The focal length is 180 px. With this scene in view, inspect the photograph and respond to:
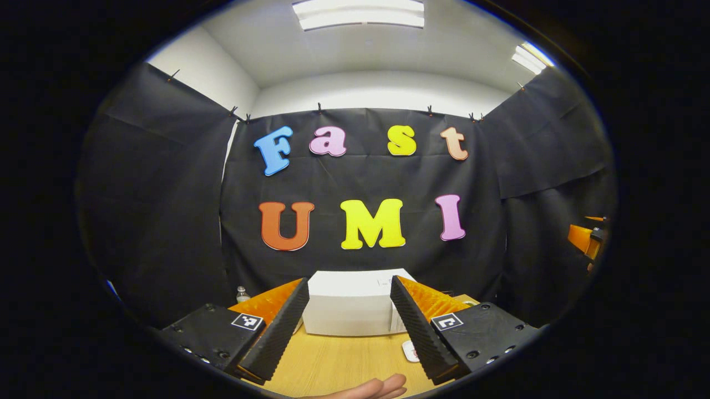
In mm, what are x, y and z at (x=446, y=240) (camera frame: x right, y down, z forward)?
(510, 236, 849)

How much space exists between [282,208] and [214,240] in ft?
1.443

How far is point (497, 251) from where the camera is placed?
78.5 centimetres

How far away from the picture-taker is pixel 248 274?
77.6 cm

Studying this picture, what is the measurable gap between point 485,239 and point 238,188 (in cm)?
147.8

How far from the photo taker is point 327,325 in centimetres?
45.2

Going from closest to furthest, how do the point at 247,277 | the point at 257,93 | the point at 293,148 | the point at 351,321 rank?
the point at 351,321 → the point at 247,277 → the point at 293,148 → the point at 257,93

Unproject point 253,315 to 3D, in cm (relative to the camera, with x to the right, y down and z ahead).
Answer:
(-5.9, 7.6, 7.2)

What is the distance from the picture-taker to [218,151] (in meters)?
0.786

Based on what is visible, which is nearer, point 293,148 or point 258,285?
point 258,285

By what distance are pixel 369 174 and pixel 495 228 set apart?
86.4 cm

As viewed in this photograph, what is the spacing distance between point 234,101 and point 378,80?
63.60 inches

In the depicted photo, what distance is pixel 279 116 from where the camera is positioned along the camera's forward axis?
1.002 m

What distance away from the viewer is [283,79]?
1.630 metres

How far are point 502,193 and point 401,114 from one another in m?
0.890

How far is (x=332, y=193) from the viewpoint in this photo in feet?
3.032

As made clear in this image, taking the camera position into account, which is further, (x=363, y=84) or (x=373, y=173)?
(x=363, y=84)

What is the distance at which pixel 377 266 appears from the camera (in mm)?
843

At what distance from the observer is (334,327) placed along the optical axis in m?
0.452

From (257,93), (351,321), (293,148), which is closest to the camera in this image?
(351,321)

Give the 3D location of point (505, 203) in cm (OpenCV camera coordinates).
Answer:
(97.7, 0.4, 82.4)

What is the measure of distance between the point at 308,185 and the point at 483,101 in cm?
209.4

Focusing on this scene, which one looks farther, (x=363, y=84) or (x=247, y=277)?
(x=363, y=84)
